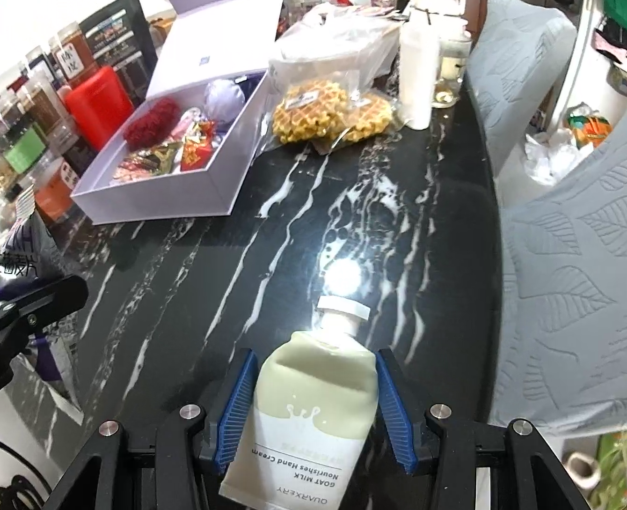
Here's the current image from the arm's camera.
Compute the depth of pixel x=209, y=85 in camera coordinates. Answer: About 318 mm
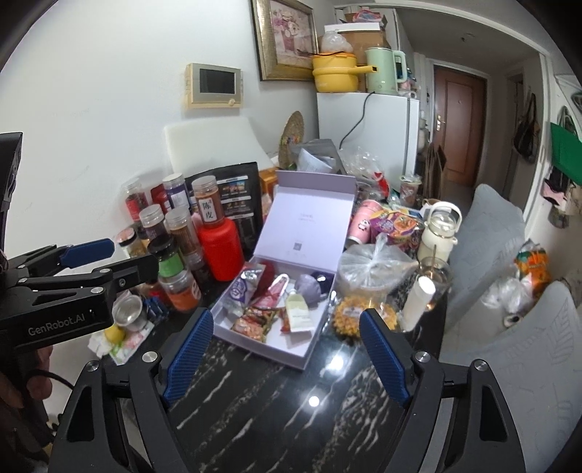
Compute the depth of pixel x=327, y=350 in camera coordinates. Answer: About 412 mm
